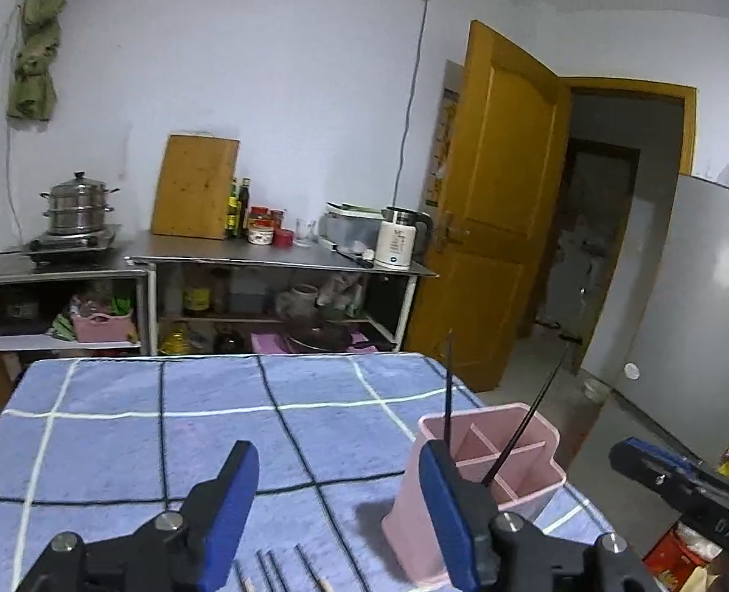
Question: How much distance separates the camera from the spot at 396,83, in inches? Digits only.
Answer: 65.9

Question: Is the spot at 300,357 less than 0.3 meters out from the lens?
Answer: No.

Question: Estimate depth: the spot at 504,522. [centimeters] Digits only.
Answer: 7.4

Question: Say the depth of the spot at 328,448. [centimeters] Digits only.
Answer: 44.0

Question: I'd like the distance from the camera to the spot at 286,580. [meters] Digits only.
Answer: 0.252

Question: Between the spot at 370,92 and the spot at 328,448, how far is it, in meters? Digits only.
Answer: 1.692

